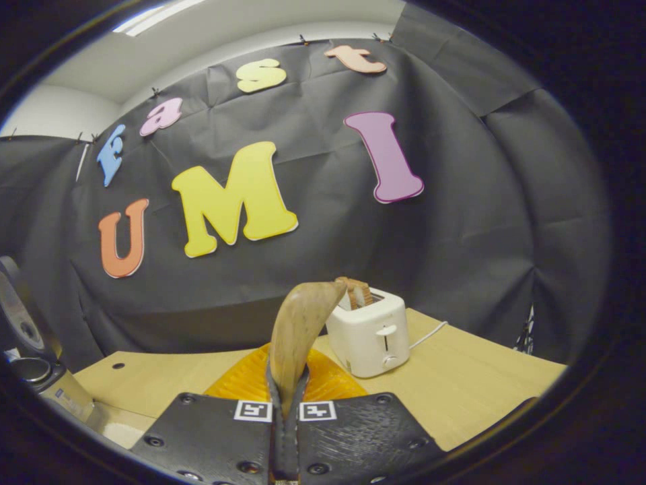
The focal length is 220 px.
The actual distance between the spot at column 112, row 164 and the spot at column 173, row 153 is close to 42.8 cm.
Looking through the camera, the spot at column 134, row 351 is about 55.6 cm away.
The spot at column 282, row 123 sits 59.4 cm from the camera.
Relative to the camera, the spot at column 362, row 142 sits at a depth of 57.8 cm.
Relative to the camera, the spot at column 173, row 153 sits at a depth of 60.7 cm.
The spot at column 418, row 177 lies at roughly 57.9 cm from the camera.
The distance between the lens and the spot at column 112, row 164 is 60.6 cm.
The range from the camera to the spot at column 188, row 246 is 58.0 cm.
